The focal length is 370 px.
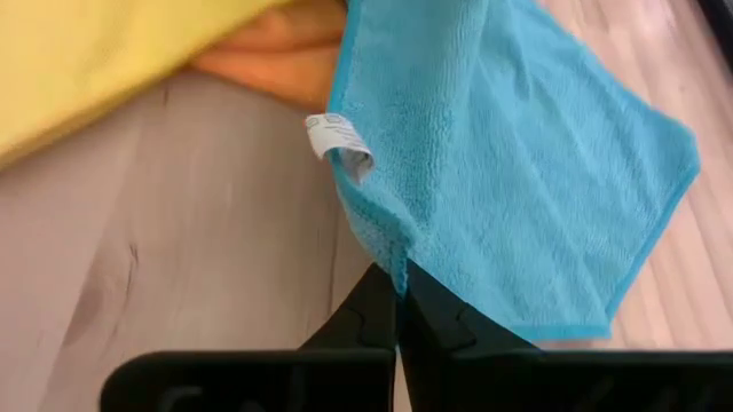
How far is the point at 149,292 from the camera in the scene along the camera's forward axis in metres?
0.14

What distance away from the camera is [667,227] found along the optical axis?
9.79 inches

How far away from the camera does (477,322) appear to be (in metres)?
0.07

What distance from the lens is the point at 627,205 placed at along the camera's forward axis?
9.27 inches

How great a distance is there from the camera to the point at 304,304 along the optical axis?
154 mm

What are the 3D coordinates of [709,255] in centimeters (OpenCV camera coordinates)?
(23.1, 3.2, 25.0)

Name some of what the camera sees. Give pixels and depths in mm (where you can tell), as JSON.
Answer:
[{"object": "soft blue microfiber towel", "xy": [517, 149], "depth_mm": 219}, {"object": "small white label", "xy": [338, 135]}]

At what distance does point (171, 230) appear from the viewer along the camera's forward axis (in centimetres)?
14.9

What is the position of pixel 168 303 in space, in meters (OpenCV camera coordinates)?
(-0.074, 0.036, 0.138)

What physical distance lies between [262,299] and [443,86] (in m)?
0.13

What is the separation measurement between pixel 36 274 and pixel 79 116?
0.209 ft

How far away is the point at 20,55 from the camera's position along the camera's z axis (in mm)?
149

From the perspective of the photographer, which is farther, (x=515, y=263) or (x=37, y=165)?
(x=515, y=263)

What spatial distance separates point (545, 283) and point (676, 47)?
330 mm

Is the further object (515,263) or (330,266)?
(515,263)

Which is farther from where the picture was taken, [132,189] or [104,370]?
[132,189]

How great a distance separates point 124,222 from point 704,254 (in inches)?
13.38

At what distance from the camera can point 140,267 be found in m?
0.14
